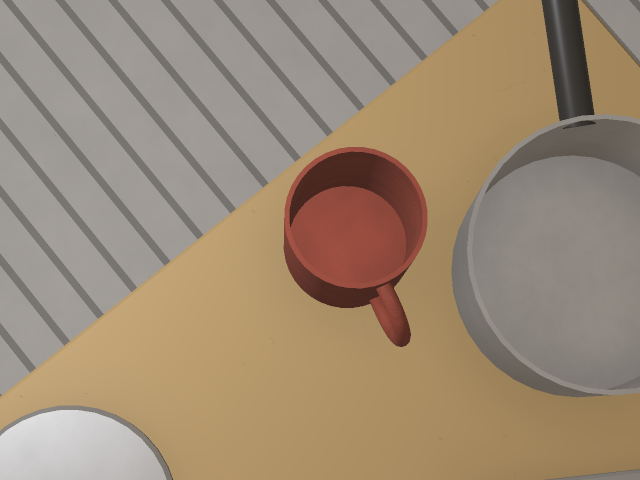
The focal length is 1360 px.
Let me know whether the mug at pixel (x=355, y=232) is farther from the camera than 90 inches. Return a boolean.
False

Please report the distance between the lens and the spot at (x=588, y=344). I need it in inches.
Roughly 35.2 inches from the viewpoint.

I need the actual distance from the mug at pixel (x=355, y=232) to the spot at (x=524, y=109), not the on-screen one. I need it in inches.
My estimate is 5.7 inches.

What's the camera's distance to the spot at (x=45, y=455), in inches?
Estimated at 33.9 inches.

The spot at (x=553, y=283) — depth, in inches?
Roughly 35.4 inches from the viewpoint.

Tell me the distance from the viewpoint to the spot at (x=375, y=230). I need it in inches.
Around 35.5 inches.

